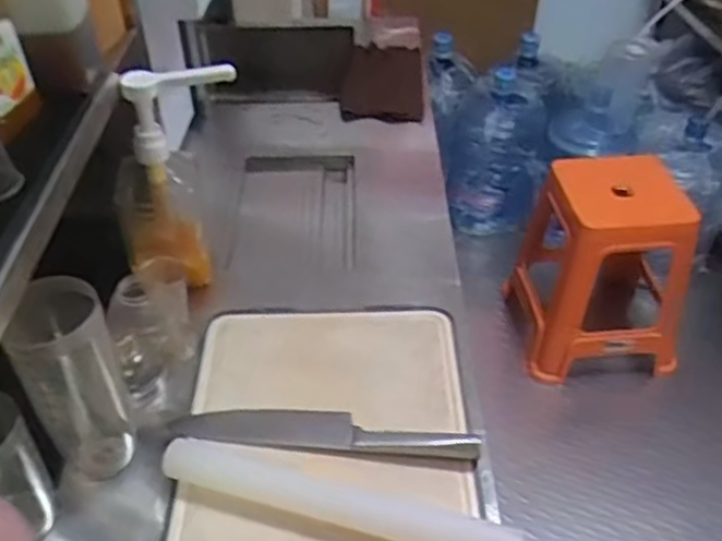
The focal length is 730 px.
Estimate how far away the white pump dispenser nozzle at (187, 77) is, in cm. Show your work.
Opposite edges: (120, 90), (233, 66)
Actual size across the line of sight ≈ 13.3 cm
Apparent size = √((233 - 120)² + (90 - 66)²) = 116 px
Distance = focal length · actual size / apparent size = 730 · 13.3 / 116 = 83.7 cm
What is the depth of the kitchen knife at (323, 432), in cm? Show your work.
Opposite edges: (165, 424), (481, 442)
Actual size across the line of sight ≈ 33.1 cm
Apparent size = √((481 - 165)² + (442 - 424)²) = 317 px
Distance = focal length · actual size / apparent size = 730 · 33.1 / 317 = 76.2 cm
